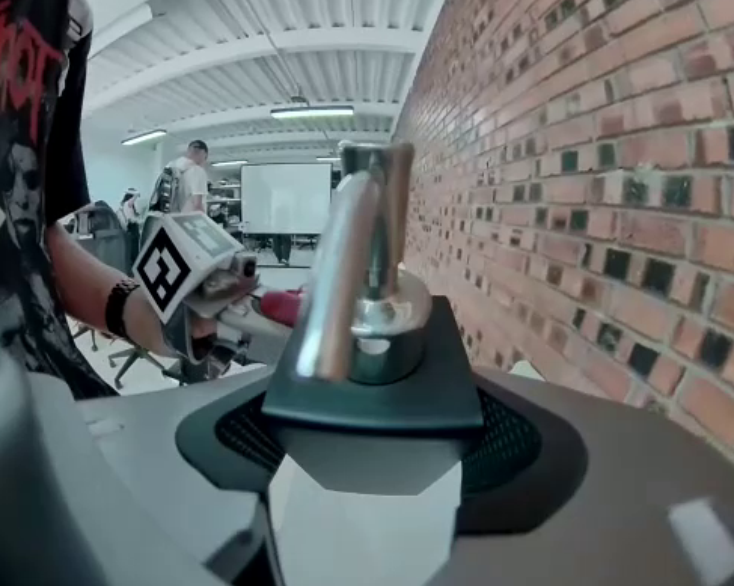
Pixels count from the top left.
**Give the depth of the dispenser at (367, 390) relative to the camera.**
About 83 mm.

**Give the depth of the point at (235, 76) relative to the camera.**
About 2000 mm.

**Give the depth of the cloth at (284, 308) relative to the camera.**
About 211 mm.

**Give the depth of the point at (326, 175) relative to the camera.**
About 2655 mm.

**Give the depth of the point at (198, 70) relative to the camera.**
About 1430 mm.

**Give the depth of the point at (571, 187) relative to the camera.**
About 333 mm.

